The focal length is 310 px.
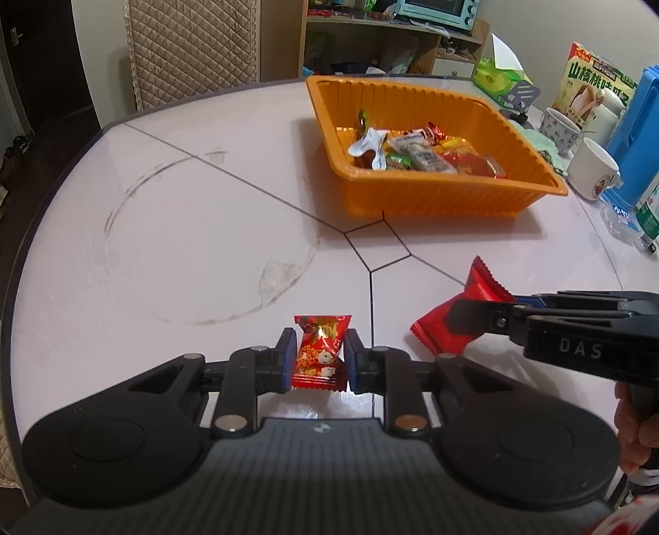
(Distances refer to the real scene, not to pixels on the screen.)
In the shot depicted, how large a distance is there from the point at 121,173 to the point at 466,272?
1.302 ft

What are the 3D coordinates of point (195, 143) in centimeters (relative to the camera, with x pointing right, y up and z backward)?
(-15.9, 14.7, -34.3)

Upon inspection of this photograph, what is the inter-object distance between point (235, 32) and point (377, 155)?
86.5 centimetres

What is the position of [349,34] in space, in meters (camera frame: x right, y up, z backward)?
(0.125, 1.057, -1.148)

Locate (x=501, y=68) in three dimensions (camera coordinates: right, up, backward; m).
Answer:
(0.415, 0.443, -0.515)

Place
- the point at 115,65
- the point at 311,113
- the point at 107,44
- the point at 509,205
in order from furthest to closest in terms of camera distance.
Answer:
the point at 115,65 > the point at 107,44 > the point at 311,113 > the point at 509,205

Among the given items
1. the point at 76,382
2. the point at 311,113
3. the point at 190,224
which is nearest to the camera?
the point at 76,382

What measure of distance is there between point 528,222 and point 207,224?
36.7 centimetres

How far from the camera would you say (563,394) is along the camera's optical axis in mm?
194

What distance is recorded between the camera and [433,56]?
1.00 metres

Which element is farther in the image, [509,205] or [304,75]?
[304,75]

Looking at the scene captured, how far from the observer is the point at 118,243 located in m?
0.24

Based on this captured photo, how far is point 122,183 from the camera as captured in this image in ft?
0.96

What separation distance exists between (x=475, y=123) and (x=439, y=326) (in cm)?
34.6

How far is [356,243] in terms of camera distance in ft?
0.89

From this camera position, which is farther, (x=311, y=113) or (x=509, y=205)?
(x=311, y=113)

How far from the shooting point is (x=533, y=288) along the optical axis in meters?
0.26

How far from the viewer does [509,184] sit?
0.24 metres

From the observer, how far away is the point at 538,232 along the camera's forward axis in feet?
1.02

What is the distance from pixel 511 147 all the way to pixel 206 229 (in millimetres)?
382

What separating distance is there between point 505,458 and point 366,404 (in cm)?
15.9

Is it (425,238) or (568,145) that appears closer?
(425,238)

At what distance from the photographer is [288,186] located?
1.006ft
